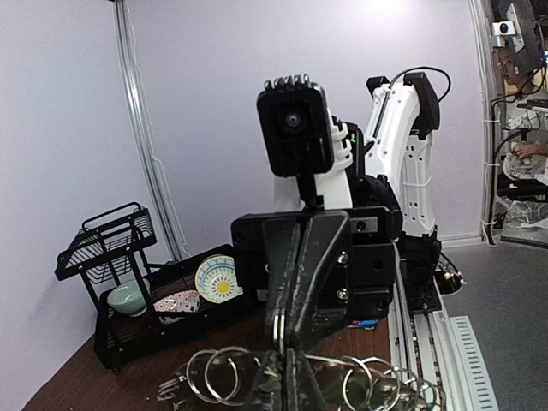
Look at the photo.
The distance from the camera to the spot at (260, 172) is 82 cm.
The distance from the camera to the spot at (407, 71) is 57 cm.
The distance from the camera to the spot at (123, 275) is 73 cm.
The distance from the camera to the spot at (103, 91) is 70 cm.
The distance from the camera to the spot at (334, 132) is 16 cm.
The distance from the camera to the spot at (243, 118) is 77 cm.
